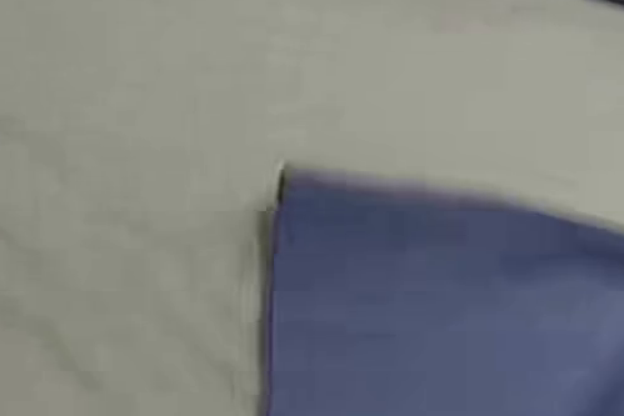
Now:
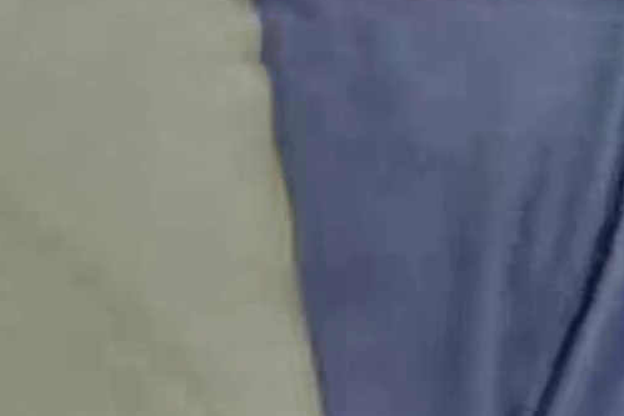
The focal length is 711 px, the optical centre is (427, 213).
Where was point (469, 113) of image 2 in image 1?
out of view
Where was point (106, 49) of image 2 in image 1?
out of view
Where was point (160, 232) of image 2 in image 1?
out of view
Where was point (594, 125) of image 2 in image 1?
out of view
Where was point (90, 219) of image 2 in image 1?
out of view
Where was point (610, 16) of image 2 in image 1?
[577, 266]
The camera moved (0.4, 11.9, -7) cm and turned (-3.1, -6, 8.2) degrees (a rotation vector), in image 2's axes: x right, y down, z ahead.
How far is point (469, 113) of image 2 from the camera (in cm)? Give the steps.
Same point in image 1: out of view, so can't triangulate
Estimated depth ≈ 31.5 cm
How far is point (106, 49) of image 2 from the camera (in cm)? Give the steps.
Same point in image 1: out of view, so can't triangulate
Estimated depth ≈ 32.8 cm
